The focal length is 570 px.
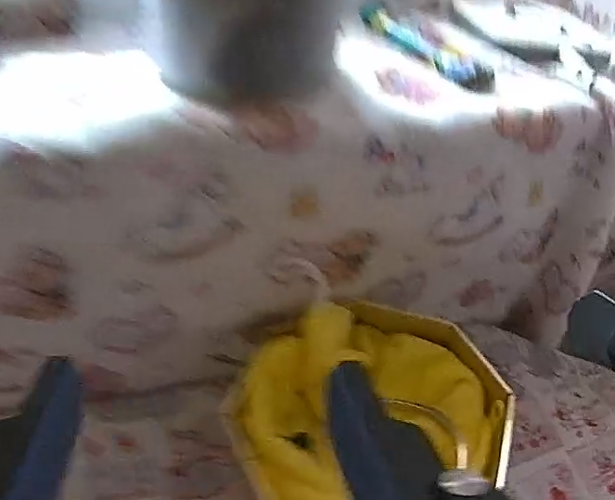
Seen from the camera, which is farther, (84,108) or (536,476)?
(536,476)

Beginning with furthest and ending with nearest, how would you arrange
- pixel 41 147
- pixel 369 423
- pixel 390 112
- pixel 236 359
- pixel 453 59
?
pixel 236 359, pixel 453 59, pixel 390 112, pixel 41 147, pixel 369 423

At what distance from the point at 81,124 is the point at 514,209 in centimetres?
20.2

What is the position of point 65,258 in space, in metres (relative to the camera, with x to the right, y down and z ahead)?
(-0.088, 0.004, 0.195)

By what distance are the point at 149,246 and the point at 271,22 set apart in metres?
0.09

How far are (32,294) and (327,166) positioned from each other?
0.403ft

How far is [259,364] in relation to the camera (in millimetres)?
243

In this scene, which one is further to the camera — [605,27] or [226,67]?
[605,27]

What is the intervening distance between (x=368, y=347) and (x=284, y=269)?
0.203 feet

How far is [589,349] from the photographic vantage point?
170mm

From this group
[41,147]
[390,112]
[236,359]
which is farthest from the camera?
[236,359]

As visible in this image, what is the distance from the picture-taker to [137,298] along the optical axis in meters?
0.22

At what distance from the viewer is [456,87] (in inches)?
9.48

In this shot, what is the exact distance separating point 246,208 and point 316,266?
0.171 feet

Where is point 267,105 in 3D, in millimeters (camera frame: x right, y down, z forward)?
(-14, -53, 206)

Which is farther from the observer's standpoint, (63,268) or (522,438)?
(522,438)

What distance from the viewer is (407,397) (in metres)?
0.26

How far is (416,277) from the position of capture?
0.28m

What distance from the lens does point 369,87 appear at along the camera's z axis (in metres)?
0.23

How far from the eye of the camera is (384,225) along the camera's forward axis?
24.5 centimetres

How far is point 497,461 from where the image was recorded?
0.22 meters

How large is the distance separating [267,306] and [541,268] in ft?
0.59

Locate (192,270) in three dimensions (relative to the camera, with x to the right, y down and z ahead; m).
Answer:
(-0.046, 0.008, 0.224)
